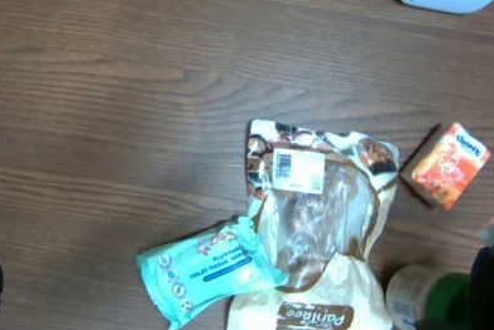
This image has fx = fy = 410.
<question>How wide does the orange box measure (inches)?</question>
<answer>2.2 inches</answer>
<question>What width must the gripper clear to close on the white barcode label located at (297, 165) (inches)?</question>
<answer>2.0 inches</answer>
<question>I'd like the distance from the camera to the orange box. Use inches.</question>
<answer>15.8 inches</answer>
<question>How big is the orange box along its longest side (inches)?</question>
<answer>3.1 inches</answer>
